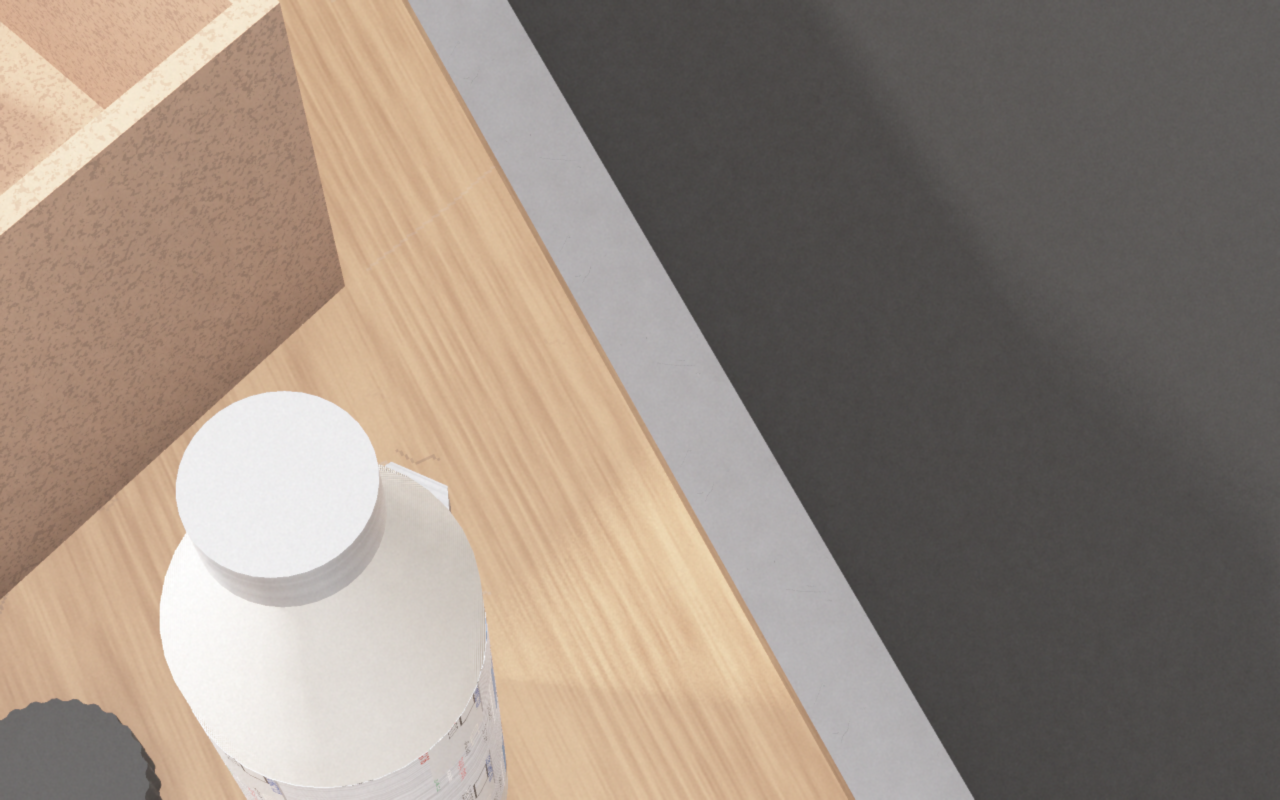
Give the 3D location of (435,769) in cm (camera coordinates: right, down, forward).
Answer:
(-3.7, 6.7, 37.2)

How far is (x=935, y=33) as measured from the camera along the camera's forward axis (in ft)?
2.46

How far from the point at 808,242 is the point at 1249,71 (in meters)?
0.42

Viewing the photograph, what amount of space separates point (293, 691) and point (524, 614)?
6.15 inches

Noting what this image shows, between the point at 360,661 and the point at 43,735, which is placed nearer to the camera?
the point at 360,661

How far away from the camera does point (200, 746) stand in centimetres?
46.7

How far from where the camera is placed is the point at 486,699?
1.255 ft

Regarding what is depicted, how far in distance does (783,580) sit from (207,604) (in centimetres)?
85.8

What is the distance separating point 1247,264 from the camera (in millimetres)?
615

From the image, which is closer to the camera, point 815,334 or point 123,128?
point 123,128

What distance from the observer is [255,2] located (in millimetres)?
409

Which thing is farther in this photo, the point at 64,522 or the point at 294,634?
the point at 64,522

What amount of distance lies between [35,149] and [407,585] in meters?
0.25

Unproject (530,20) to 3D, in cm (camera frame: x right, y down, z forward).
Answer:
(-7.0, -24.1, 129.9)

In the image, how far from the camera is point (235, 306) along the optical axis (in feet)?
1.57

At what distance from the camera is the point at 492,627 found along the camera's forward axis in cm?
48.1

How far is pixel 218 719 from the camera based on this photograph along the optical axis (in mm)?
340

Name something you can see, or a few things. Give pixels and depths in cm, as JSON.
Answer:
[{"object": "bottle", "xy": [327, 615], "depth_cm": 31.8}]
